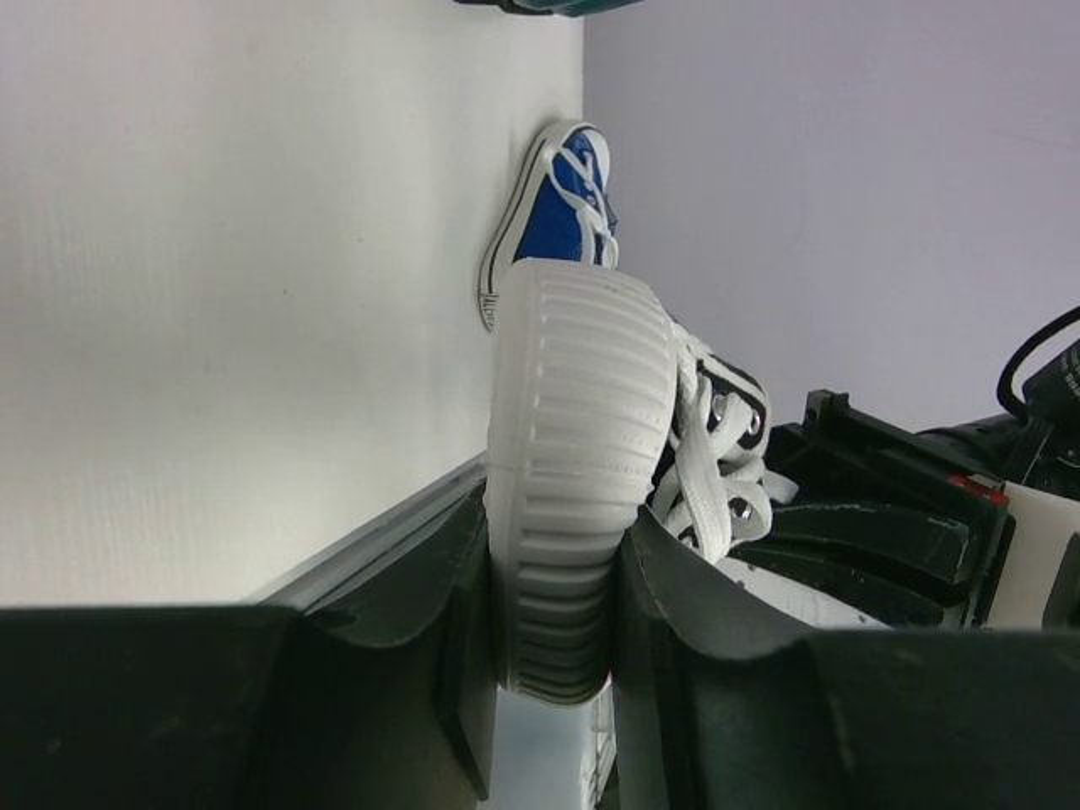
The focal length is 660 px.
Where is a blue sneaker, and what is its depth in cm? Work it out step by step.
Pixel: (557, 218)
Opposite edges: (504, 212), (616, 259)
Span in the image = √((616 − 504)² + (259 − 212)²) = 121 px
True span ≈ 9.4 cm
Depth = focal length × true span ÷ span in the image = 660 × 9.4 ÷ 121 = 51.3 cm
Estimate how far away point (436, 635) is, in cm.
6.7
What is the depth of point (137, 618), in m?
0.035
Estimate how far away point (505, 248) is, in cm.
46.6
